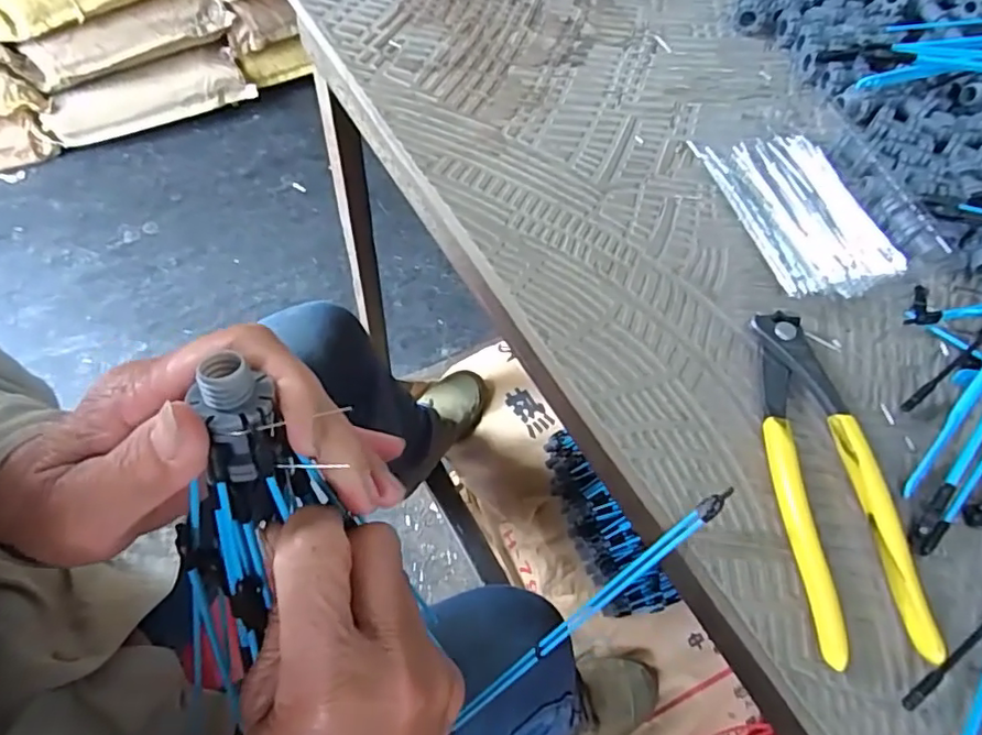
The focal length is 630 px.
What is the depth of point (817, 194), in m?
0.376
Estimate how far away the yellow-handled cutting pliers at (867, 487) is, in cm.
28.9
